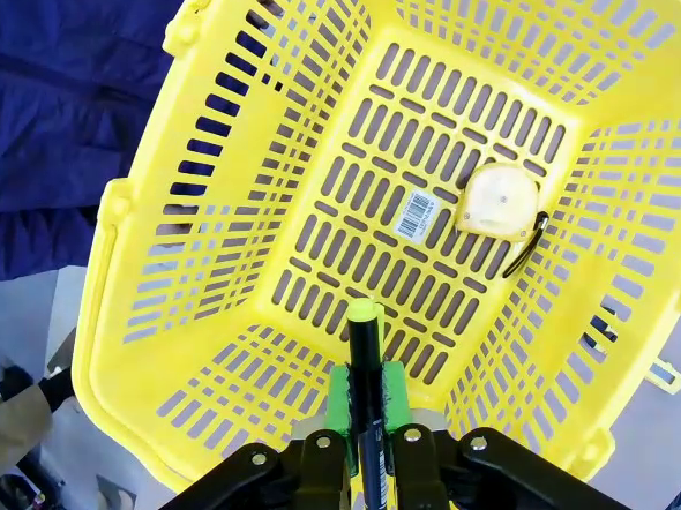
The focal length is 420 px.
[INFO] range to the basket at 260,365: 0.307 m.
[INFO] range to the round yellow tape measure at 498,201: 0.294 m.
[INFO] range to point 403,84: 0.318 m.
